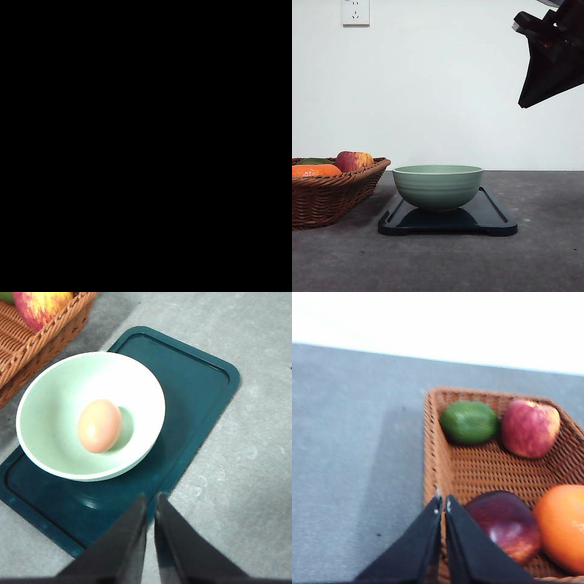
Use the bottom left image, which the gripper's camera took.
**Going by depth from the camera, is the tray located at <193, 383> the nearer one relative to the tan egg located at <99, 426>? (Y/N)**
N

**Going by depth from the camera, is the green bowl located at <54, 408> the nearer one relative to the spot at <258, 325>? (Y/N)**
Y

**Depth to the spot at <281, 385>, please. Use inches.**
12.5 inches

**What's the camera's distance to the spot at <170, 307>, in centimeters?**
38.5 centimeters

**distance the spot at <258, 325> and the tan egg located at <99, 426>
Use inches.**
10.1 inches

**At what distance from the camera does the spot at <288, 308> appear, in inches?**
14.6 inches

